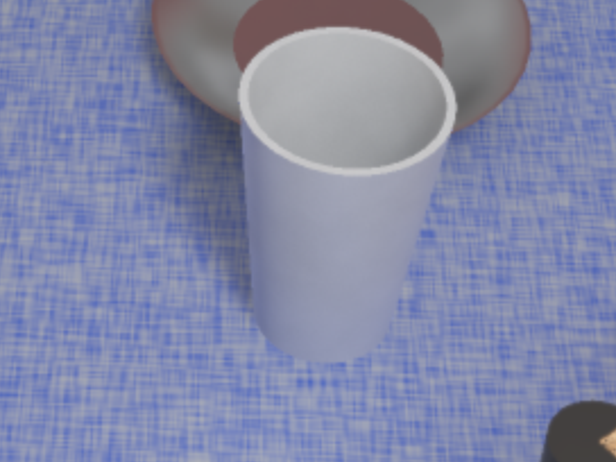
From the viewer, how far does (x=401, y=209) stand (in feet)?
2.36

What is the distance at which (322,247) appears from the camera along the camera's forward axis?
727mm

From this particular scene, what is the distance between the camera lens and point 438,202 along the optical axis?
840mm

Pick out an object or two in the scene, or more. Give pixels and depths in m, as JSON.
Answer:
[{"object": "cup", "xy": [338, 218], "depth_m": 0.714}]

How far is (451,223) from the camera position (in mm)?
833
